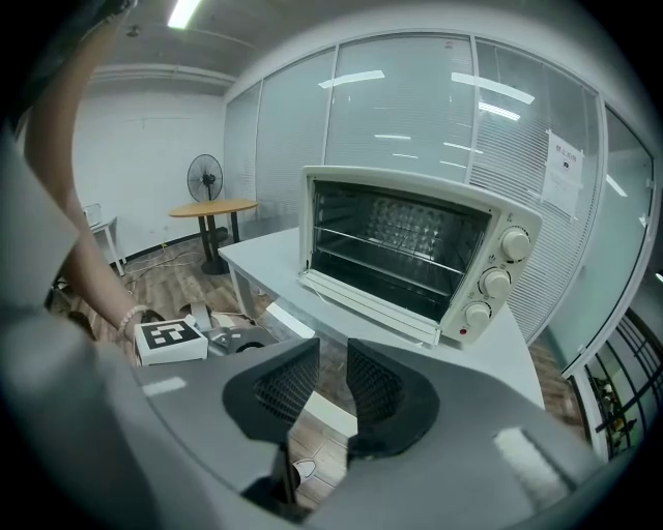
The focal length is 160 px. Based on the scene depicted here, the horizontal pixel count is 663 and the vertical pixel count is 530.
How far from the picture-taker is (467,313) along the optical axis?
0.684 ft

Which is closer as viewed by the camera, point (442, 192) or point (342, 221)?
point (442, 192)

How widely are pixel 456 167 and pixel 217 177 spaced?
123.61 inches

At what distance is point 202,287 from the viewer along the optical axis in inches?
53.28

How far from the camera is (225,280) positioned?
1505 millimetres

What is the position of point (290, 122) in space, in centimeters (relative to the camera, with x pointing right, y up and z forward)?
(-43.4, 140.3, 122.0)

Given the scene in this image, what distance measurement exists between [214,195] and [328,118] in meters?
2.273

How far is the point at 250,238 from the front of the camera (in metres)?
2.297

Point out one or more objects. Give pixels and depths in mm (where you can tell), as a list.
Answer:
- wire racks [398, 255]
- fan [207, 180]: 1953 mm

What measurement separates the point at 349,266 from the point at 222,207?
1.624 meters

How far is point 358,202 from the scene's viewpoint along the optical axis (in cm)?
47.7

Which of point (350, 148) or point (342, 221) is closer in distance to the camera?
point (342, 221)

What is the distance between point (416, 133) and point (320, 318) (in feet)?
4.007

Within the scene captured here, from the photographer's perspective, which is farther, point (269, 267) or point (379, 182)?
point (269, 267)

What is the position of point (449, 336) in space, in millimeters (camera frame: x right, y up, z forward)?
(221, -143, 244)

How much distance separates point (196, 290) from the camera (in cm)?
129.6

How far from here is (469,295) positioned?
20.3 centimetres

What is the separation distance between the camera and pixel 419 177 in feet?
0.633
